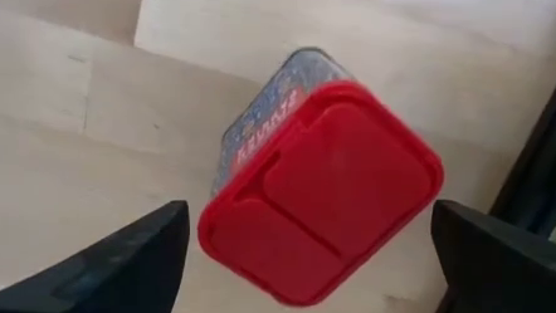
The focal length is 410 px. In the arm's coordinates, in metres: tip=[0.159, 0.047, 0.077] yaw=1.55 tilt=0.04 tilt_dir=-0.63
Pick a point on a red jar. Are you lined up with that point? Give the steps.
Red jar: at (317, 190)
Where the gripper would land: (319, 211)
Gap right in the picture ~ 0.000 m
Gap up in the picture ~ 0.007 m
Picture right, in the arm's axes = (cos(yaw), sin(yaw)) = (cos(1.55), sin(1.55)) = (0.021, 1.000)
Picture up, in the arm's axes = (-sin(yaw), cos(yaw)) = (-1.000, 0.021)
Move = gap right * picture right + gap up * picture up = 0.000 * (0.021, 1.000) + 0.007 * (-1.000, 0.021) = (-0.007, 0.000) m
New position = tip + move = (0.159, 0.047) + (-0.007, 0.000) = (0.152, 0.047) m
Length of the move = sqrt((-0.007)**2 + 0.000**2) = 0.007 m
Lined up (within 0.02 m)? 0.007 < 0.02, so yes
